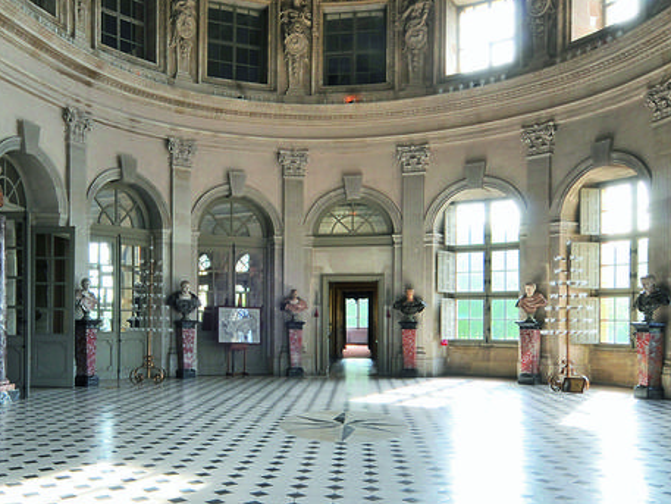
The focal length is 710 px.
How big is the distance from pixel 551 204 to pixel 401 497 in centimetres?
1069

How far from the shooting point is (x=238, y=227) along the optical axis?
53.6ft

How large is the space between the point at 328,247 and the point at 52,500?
12042 millimetres

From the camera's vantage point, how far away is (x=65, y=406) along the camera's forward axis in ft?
32.4

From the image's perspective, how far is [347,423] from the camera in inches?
358

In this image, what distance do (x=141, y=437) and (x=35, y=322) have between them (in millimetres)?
5240

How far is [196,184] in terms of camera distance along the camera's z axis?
1552 cm

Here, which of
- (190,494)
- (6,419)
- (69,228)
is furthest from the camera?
(69,228)

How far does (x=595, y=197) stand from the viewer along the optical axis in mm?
15239

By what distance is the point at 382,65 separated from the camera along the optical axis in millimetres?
17215

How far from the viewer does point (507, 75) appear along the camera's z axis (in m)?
15.9

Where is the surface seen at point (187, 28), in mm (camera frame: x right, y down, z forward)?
(-3253, -4815, 15547)

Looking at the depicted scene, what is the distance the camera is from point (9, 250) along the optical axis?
11.1 metres

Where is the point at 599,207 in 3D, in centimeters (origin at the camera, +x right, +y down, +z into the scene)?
(523, -84, 1526)

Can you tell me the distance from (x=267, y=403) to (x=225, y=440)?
337 cm

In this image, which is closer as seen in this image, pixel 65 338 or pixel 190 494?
pixel 190 494

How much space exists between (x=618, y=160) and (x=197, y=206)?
27.2ft

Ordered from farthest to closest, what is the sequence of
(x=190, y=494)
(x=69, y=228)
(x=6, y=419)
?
1. (x=69, y=228)
2. (x=6, y=419)
3. (x=190, y=494)

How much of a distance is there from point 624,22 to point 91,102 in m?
9.91

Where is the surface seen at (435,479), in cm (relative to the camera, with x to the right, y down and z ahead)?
(84, 195, 614)

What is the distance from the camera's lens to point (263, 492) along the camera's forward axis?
5.55m

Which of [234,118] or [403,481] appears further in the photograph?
[234,118]

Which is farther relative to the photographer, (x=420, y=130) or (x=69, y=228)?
(x=420, y=130)
